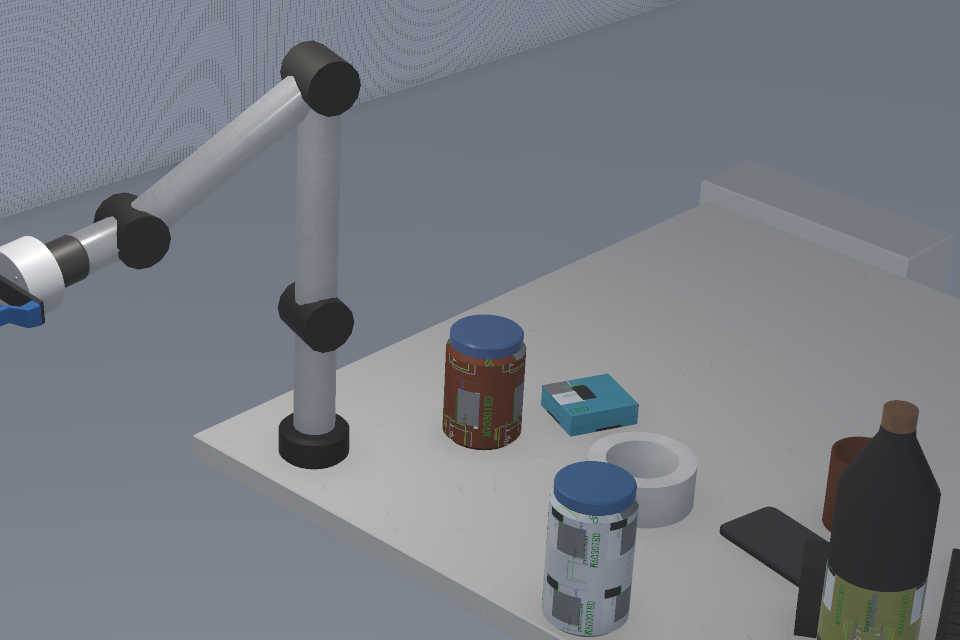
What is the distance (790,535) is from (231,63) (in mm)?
3219

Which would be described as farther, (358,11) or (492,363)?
(358,11)

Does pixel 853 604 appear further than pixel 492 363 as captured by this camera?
No

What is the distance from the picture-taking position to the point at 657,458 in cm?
238.5

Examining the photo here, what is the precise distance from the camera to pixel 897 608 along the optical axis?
1.967 metres

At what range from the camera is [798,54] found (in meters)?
6.106

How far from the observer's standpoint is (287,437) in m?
2.385

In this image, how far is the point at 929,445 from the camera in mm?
2497

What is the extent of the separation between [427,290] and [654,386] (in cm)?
218.3

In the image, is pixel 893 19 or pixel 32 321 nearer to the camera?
pixel 32 321

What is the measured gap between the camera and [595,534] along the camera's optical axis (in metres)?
2.086

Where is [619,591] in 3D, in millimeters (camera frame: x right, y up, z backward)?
(130, -254, -2127)

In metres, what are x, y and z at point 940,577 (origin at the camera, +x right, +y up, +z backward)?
(0.458, -0.256, -2.264)

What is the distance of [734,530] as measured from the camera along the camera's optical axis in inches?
90.89

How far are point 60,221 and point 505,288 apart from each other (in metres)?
0.997

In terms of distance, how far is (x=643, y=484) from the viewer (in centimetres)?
230.3

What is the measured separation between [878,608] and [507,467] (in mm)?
557
